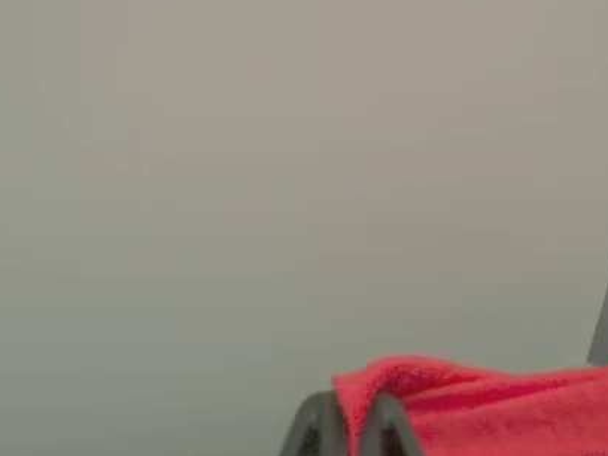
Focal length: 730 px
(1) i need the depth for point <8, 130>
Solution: Depth: 39.0 cm.
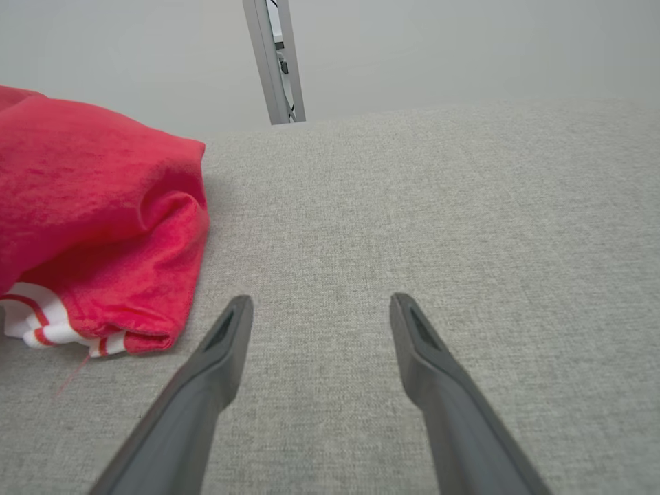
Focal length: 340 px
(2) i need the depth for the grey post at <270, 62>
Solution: Depth: 54.0 cm.
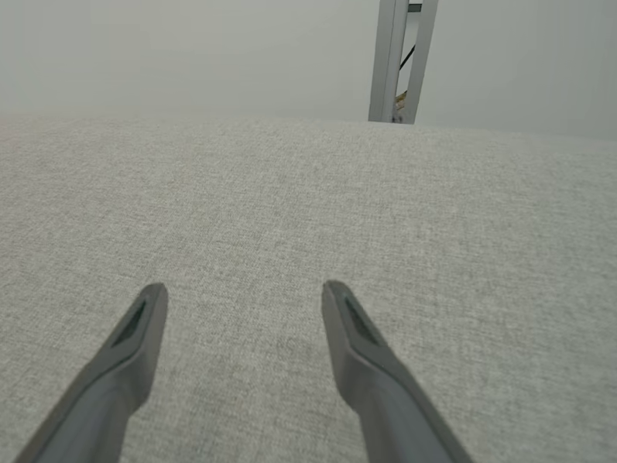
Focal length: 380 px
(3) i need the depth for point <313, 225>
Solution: Depth: 18.3 cm.
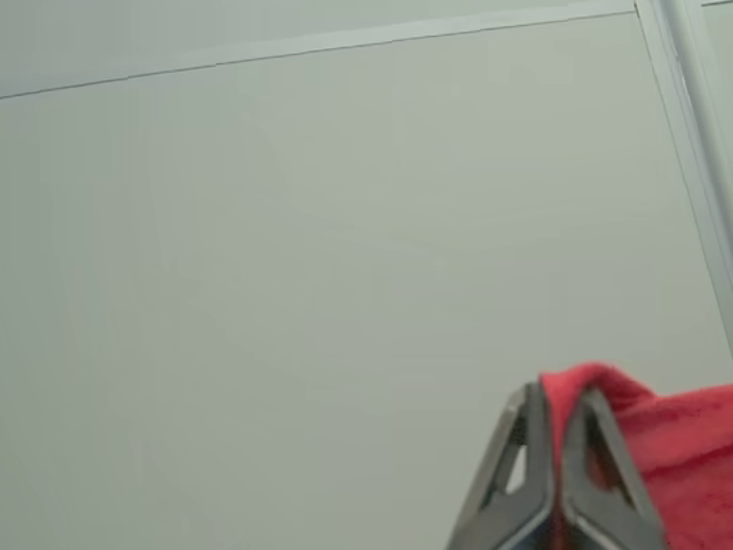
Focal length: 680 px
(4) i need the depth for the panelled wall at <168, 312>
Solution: Depth: 58.5 cm.
